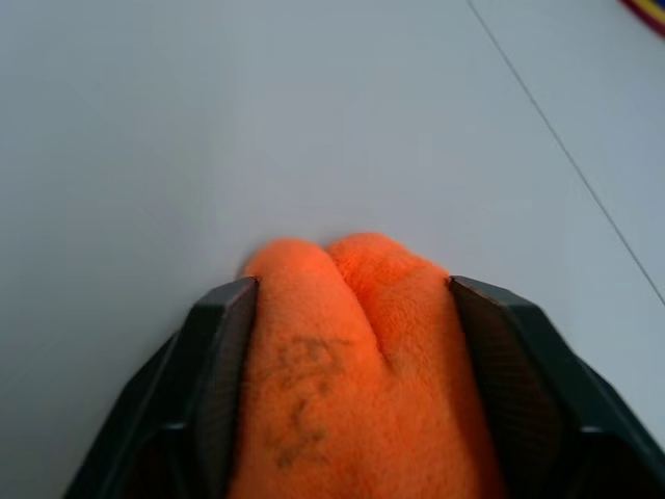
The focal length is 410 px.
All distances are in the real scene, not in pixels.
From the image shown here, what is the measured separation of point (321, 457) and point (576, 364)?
0.04m

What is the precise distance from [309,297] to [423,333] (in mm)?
25

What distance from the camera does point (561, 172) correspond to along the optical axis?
0.643 ft

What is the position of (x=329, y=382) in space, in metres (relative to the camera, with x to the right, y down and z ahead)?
(0.000, 0.024, 0.072)

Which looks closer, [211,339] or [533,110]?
[211,339]

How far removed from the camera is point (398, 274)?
0.337 ft

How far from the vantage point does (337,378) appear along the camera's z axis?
0.07 m

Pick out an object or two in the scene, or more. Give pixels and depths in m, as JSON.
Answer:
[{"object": "orange plush", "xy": [353, 353], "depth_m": 0.077}]

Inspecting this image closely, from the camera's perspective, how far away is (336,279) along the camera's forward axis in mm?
98

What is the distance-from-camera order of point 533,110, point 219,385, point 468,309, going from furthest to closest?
point 533,110
point 468,309
point 219,385

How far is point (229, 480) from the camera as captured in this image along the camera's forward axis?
0.218 feet

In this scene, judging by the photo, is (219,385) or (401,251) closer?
(219,385)

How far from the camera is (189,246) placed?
110 millimetres

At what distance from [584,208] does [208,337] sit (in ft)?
0.61

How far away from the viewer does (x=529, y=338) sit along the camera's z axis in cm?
6.6

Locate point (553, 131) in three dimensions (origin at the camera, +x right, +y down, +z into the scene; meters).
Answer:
(0.118, -0.061, 0.212)

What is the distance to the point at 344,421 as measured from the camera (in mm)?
69

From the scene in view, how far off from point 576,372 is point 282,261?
0.06m
